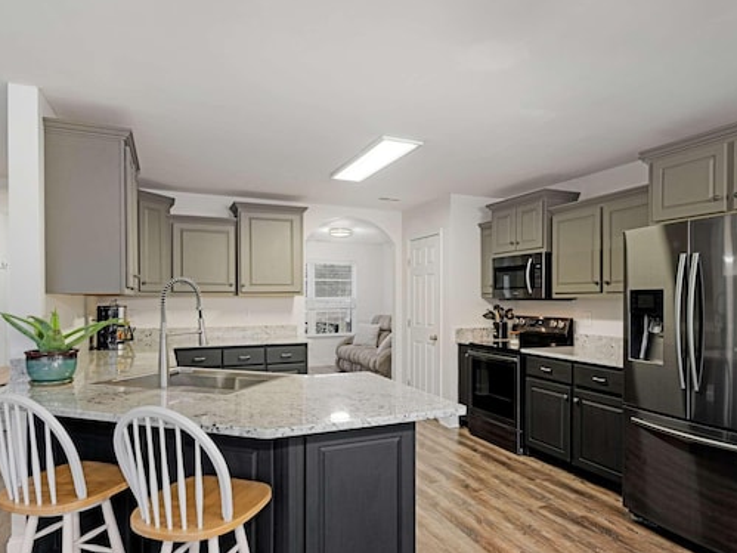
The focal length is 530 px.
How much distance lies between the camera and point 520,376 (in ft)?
14.1

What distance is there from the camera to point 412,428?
2.23m

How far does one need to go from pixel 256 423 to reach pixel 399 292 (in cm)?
440

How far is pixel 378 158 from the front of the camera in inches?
154

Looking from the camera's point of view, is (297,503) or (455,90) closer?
(297,503)

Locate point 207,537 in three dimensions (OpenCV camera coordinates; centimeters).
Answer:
(-52, 84, 171)

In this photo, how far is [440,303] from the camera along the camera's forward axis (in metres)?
5.36

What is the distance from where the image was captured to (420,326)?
19.2 ft

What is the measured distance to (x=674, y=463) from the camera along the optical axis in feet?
8.82

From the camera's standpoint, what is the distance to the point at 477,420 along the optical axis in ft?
15.9

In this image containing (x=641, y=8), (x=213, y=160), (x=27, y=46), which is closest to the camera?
(x=641, y=8)

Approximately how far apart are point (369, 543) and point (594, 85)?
2.38 m

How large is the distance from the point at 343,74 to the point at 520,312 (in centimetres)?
344

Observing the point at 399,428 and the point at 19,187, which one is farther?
the point at 19,187

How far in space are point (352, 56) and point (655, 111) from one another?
5.78 feet

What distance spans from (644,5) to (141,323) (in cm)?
497

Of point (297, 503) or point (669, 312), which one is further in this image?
point (669, 312)

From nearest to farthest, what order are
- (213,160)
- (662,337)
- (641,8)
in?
(641,8), (662,337), (213,160)

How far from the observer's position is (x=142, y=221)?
15.7ft

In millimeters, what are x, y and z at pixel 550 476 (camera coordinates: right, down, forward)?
(1341, 1475, 3747)

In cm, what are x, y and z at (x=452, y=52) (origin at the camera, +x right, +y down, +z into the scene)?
(36, -96, 228)

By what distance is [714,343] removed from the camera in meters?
2.51

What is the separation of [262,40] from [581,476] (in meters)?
3.48
